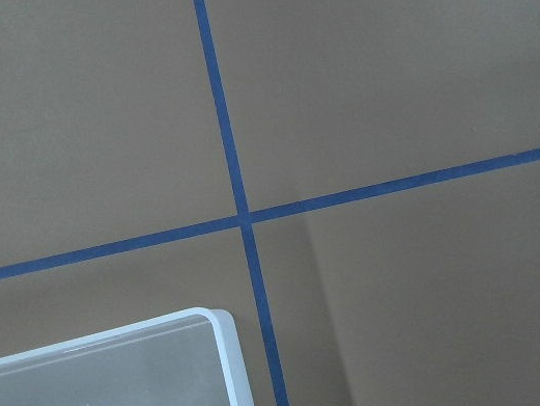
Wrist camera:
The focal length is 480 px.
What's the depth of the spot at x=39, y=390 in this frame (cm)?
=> 40.6
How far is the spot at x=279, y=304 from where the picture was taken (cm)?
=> 40.0
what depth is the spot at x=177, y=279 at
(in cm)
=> 41.0
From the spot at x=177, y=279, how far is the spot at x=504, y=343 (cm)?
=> 27.1
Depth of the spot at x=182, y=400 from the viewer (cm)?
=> 39.6
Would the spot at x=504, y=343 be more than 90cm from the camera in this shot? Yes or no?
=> no
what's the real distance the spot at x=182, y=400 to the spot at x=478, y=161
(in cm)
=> 31.4
